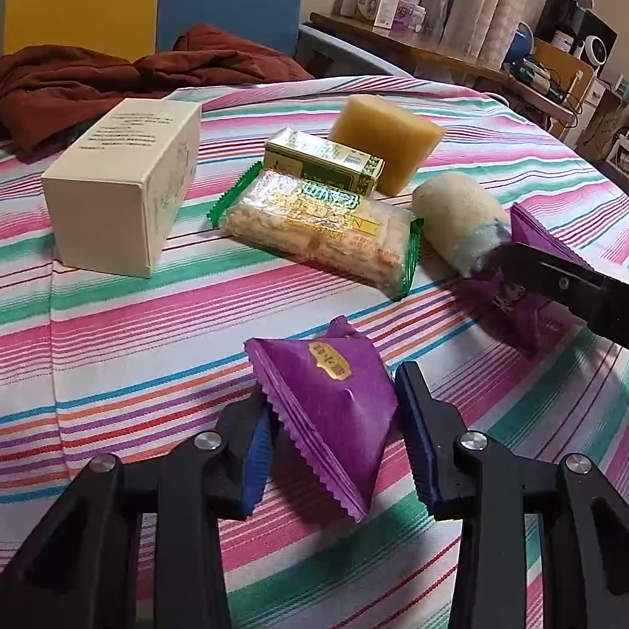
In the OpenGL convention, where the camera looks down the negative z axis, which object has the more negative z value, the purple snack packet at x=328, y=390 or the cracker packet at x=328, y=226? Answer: the cracker packet
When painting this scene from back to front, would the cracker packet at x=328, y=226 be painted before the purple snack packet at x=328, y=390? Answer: yes
